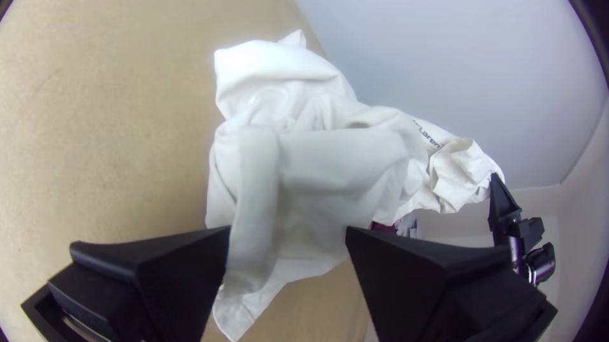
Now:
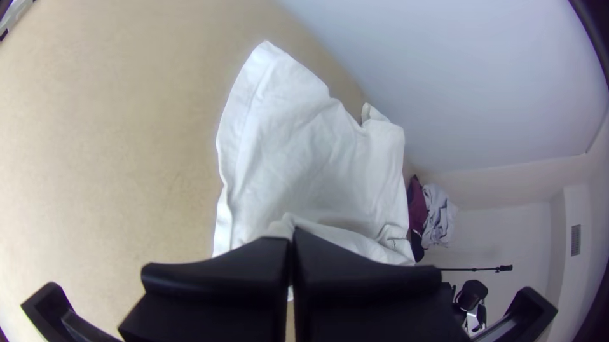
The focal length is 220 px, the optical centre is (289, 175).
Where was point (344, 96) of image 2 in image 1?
hidden
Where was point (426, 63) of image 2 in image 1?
[413, 65]
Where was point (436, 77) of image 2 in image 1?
[422, 82]
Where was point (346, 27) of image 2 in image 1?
[332, 9]
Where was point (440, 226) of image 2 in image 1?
hidden
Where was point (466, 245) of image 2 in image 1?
hidden
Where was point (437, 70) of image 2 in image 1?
[424, 74]
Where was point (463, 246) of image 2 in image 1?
hidden
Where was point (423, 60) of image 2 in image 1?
[411, 60]
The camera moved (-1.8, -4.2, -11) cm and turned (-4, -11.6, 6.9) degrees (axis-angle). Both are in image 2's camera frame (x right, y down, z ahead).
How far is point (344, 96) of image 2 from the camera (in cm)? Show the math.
Match in image 1: hidden, so can't triangulate
Depth by eye ≈ 42.5 cm
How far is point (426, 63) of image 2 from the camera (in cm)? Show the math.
Match in image 1: (413, 65)
Lens distortion: too large to triangulate
Depth by eye ≈ 45.7 cm
